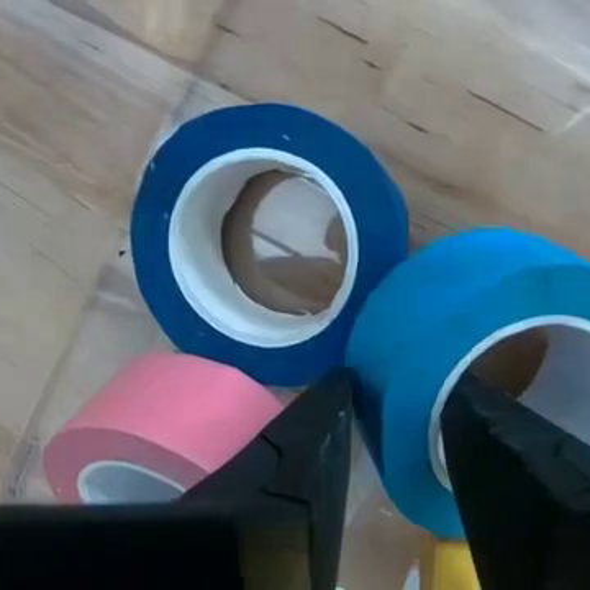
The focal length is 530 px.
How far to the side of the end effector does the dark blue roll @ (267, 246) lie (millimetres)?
left 33 millimetres
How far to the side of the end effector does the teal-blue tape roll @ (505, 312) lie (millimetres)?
right 15 millimetres
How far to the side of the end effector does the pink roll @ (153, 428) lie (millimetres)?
left 49 millimetres
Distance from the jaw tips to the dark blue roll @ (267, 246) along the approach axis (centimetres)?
4.1 centimetres
